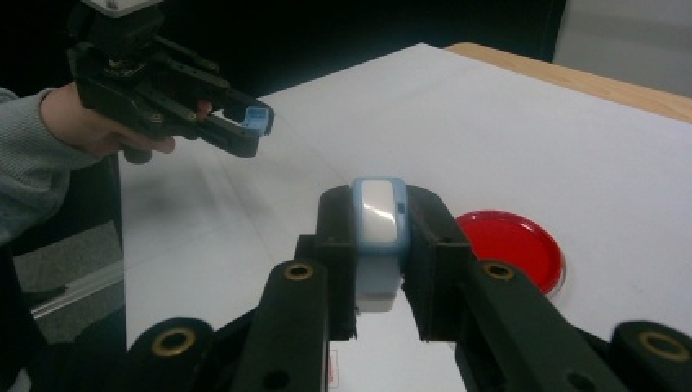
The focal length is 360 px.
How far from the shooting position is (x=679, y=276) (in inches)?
8.49

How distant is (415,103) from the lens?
43.7 cm

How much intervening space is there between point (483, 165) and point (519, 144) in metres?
0.051

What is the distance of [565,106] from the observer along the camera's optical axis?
1.260ft

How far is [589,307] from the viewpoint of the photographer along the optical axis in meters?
0.208

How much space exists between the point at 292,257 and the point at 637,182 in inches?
11.03

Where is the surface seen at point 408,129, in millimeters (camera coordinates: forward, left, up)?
(392, -70, 72)

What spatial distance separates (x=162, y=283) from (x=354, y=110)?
0.955 feet

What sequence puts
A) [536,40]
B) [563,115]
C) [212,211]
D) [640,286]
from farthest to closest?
[536,40] → [563,115] → [212,211] → [640,286]

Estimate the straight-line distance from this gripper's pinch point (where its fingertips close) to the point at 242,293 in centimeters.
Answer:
17.5

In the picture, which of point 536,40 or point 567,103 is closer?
point 567,103

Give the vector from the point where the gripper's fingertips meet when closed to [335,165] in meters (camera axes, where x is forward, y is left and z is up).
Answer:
(0.247, 0.019, 0.036)

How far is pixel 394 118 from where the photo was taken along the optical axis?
1.365 feet

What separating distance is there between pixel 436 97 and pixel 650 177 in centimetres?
23.4

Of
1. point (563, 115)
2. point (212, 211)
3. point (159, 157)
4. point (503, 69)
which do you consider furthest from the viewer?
point (503, 69)

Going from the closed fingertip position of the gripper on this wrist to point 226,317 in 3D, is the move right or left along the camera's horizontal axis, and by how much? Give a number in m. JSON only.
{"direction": "left", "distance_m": 0.089}

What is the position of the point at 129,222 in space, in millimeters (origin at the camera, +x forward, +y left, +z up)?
(334, 204, -26)

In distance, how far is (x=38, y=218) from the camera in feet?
0.989

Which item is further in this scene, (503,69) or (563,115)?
(503,69)

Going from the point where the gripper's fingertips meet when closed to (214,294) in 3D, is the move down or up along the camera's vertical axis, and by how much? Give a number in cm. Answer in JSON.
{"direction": "down", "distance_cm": 6.5}

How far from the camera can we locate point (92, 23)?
0.216m

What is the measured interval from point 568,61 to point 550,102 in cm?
143.0

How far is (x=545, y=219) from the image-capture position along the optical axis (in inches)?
10.45

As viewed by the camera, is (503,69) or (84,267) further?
(84,267)

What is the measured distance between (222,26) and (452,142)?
19.52 inches

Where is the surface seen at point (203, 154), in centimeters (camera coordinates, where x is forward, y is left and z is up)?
(41.5, 16.6, 4.8)

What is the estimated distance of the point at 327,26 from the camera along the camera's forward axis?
73.9 centimetres
